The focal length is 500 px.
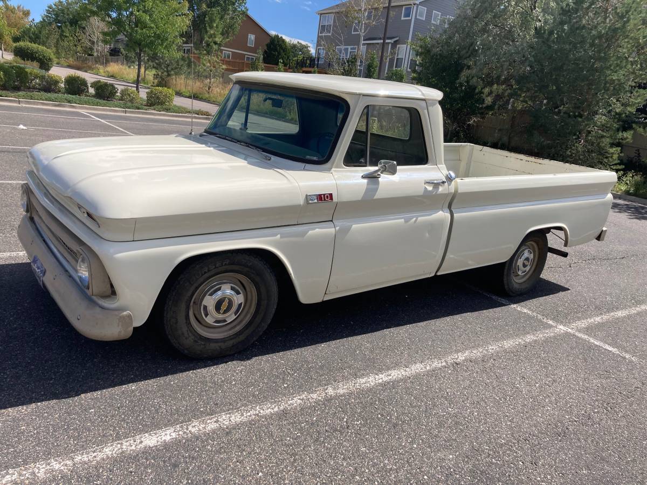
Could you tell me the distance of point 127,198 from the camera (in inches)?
107

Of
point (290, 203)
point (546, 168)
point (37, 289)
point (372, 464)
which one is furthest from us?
point (546, 168)

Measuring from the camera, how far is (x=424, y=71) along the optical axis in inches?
721

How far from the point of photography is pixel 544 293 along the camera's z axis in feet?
18.4

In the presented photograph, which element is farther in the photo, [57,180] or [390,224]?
[390,224]

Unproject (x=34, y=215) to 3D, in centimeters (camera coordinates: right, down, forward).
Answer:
(-214, -20, 373)

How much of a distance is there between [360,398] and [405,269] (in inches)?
48.3

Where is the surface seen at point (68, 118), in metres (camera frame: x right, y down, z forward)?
(-7.09, -3.44, 14.01)

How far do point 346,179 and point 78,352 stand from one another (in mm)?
2135

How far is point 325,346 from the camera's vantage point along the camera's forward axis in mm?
3830

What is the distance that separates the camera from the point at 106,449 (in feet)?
8.29

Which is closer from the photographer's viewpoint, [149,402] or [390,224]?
[149,402]

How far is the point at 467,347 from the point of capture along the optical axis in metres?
4.14

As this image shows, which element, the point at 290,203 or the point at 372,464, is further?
the point at 290,203

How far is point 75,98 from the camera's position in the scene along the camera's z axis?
17.5m

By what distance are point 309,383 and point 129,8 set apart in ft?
65.4

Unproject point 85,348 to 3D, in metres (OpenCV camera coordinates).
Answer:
(-1.57, 0.70, 3.31)

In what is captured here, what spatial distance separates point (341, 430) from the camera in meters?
2.93

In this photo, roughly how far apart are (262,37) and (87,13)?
45261mm

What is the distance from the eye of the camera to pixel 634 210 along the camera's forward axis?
38.1ft

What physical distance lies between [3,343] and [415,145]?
329 centimetres

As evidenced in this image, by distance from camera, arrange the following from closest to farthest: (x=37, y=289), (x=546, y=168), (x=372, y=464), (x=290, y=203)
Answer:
1. (x=372, y=464)
2. (x=290, y=203)
3. (x=37, y=289)
4. (x=546, y=168)

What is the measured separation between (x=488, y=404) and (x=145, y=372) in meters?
2.26
